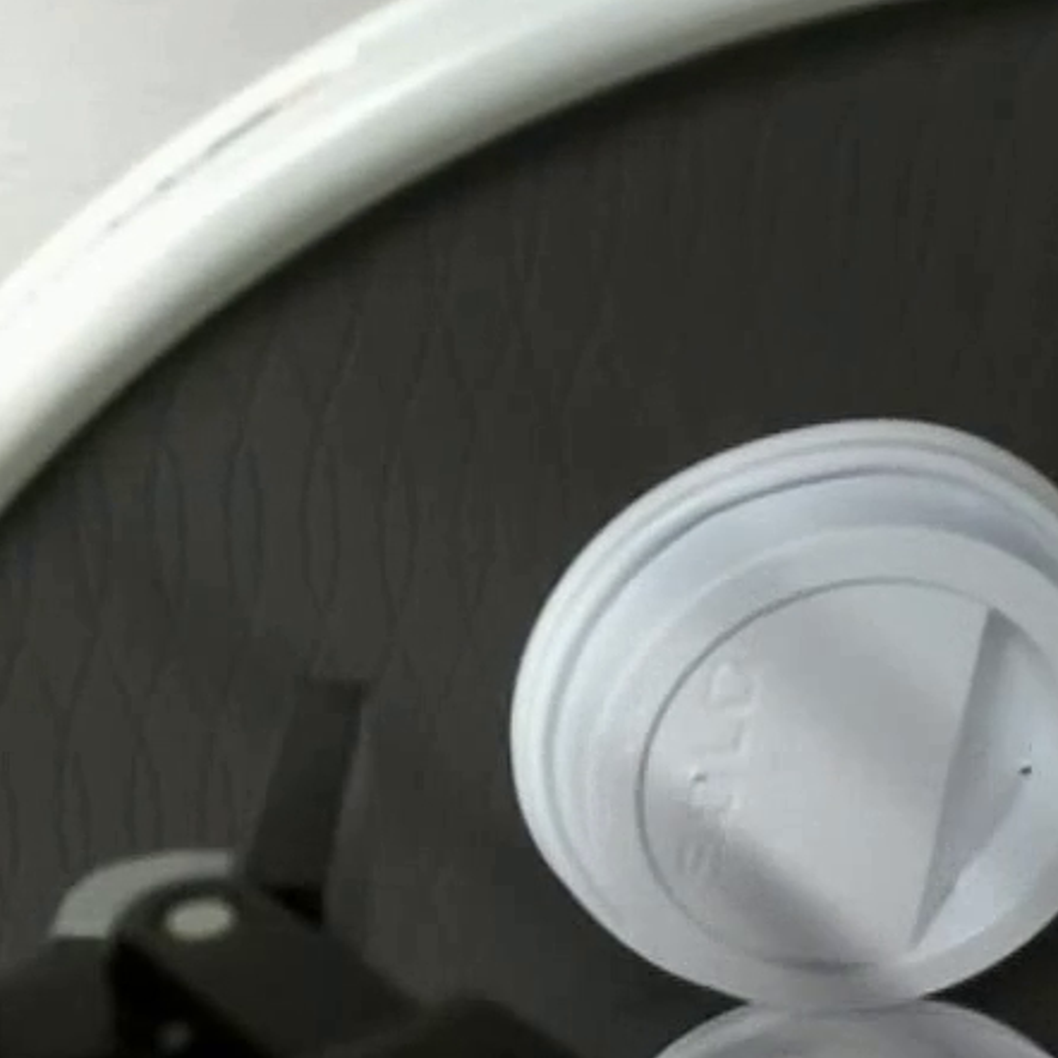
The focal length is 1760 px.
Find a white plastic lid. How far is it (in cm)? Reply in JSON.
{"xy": [831, 676], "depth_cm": 23.9}
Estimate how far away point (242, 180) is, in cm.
21.9
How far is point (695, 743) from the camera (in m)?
0.243
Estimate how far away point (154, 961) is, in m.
0.110
